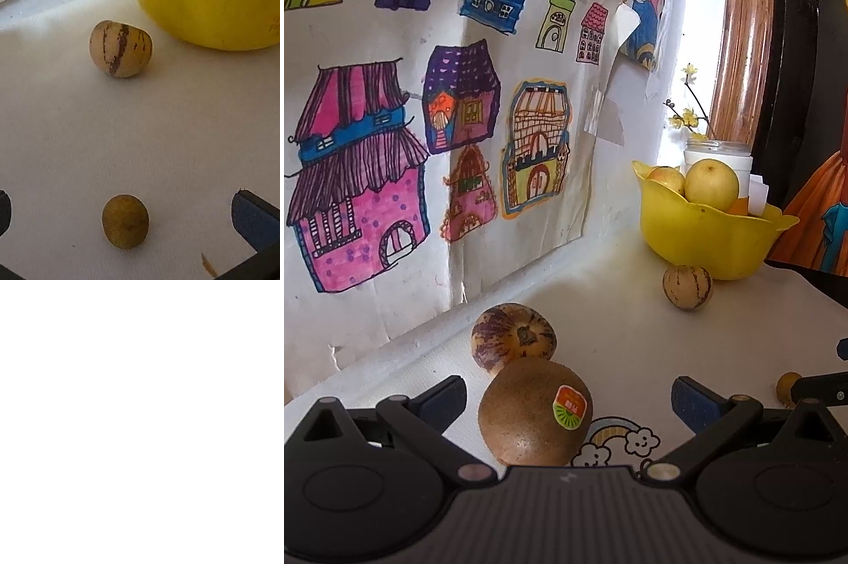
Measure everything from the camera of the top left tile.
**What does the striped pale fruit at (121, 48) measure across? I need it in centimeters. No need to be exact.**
Approximately 5 cm.

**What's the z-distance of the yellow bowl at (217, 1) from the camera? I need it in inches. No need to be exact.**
Approximately 9 in.

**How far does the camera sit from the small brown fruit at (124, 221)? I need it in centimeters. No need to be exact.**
Approximately 17 cm.

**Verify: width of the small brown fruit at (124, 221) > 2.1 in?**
No.

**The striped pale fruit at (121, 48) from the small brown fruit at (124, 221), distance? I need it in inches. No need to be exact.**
Approximately 5 in.

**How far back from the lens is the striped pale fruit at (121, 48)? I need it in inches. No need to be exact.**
Approximately 10 in.

